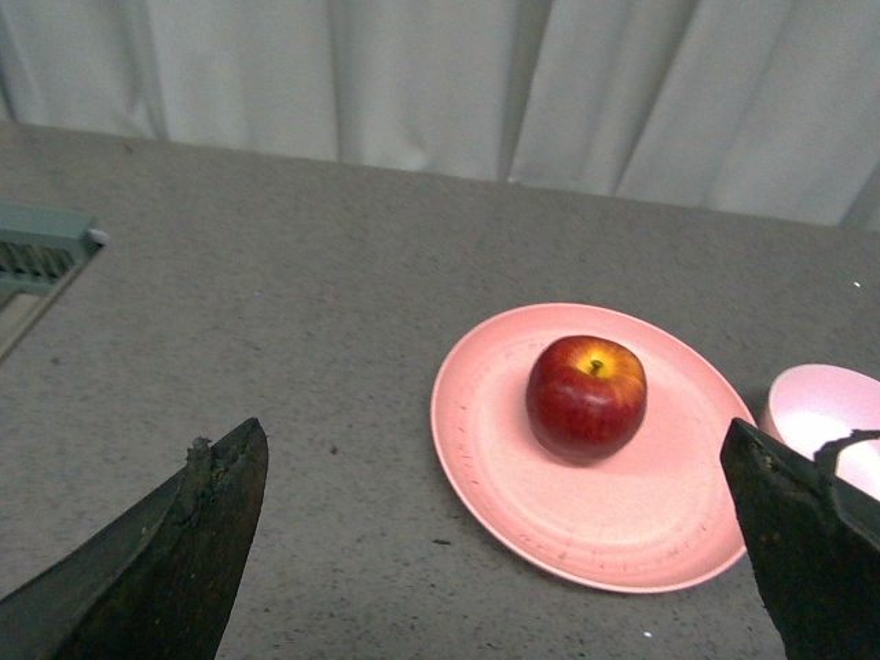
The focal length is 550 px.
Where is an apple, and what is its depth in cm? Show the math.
Pixel: (587, 384)
Opposite edges: (586, 336), (586, 461)
Apparent span = 461 - 336 = 125 px
Real span ~ 8.0 cm
Depth = focal length * real span / apparent span = 550 * 8.0 / 125 = 35.2 cm
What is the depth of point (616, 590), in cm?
30.5
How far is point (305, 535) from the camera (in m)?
0.330
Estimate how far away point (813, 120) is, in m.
0.561
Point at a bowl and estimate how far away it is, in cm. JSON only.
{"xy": [817, 402], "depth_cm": 41.6}
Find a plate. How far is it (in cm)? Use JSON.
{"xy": [640, 521], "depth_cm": 34.9}
